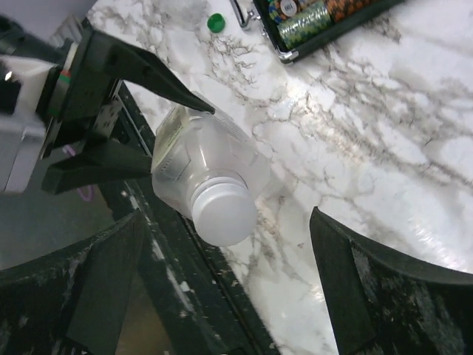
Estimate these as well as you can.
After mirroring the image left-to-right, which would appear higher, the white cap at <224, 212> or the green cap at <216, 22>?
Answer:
the green cap
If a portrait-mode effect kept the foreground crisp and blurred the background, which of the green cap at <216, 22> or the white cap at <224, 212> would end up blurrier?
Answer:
the green cap
